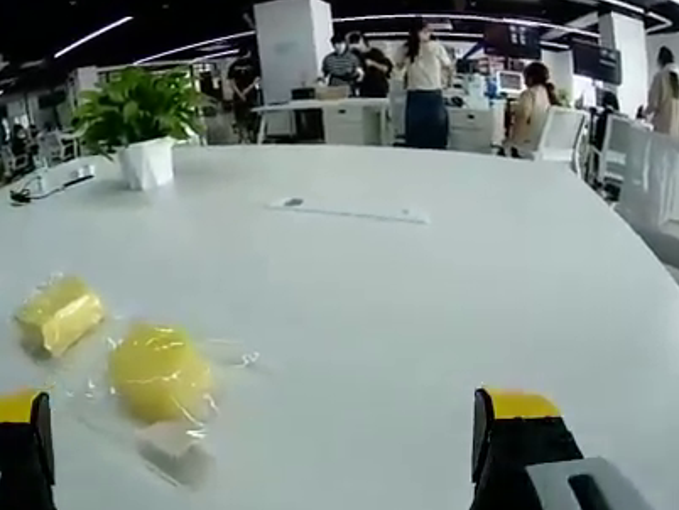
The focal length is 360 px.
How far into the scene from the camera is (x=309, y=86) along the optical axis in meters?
4.72

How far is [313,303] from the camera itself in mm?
381

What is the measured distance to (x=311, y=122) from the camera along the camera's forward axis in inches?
165.43

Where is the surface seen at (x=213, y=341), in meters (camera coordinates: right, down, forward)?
(-0.117, 0.084, 0.318)

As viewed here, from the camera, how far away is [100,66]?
474.7cm

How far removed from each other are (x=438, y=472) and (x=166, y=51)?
258.57 inches

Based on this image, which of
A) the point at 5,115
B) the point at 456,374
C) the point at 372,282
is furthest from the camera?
the point at 5,115

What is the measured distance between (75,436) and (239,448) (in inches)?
5.30

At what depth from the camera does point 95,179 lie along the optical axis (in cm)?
99.6

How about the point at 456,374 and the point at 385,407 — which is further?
the point at 456,374

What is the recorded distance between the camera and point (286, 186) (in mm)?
769

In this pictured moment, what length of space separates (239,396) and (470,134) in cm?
307.0

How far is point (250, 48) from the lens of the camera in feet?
16.67

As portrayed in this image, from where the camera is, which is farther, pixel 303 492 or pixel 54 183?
pixel 54 183

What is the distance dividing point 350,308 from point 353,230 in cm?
20.2

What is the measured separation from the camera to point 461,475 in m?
0.20

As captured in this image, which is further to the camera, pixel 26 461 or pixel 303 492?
pixel 303 492

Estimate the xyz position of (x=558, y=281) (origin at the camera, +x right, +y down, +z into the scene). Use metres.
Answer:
(0.290, 0.036, 0.402)

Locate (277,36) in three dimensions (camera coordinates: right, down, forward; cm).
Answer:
(-78.0, -329.1, 458.9)

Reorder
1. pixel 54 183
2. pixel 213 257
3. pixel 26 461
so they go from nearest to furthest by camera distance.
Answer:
pixel 26 461 → pixel 213 257 → pixel 54 183

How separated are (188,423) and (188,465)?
0.04 m

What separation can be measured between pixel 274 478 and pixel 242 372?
0.11 metres

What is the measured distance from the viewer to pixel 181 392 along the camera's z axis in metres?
0.23
